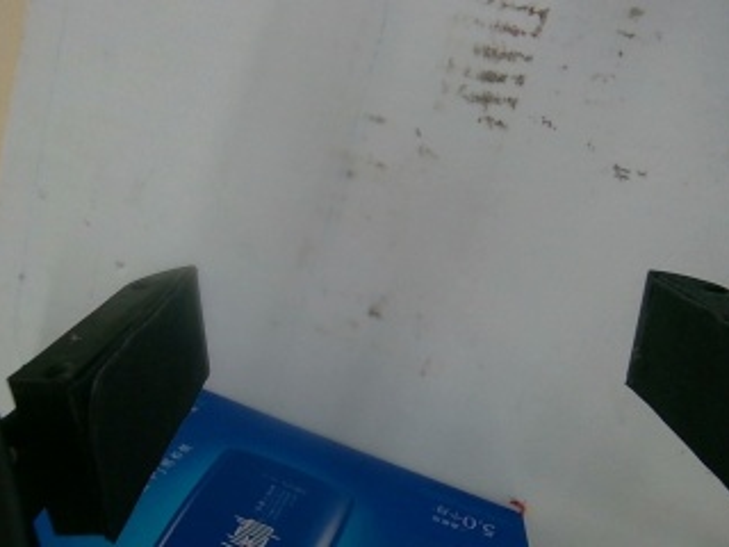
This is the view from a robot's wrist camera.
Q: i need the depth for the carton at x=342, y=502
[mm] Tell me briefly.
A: That's 234 mm.
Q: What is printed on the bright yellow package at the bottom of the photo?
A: The package is blue rather than yellow, and it bears white printed text and a picture of a dark blue item.
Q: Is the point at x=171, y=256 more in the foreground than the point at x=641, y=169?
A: Nope
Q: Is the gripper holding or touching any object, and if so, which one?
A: The gripper does not appear to be holding anything, as its jaws are open with an empty space between them.
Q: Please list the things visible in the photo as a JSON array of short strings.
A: ["two black gripper jaws", "blue package with white text", "white surface with dark marks"]
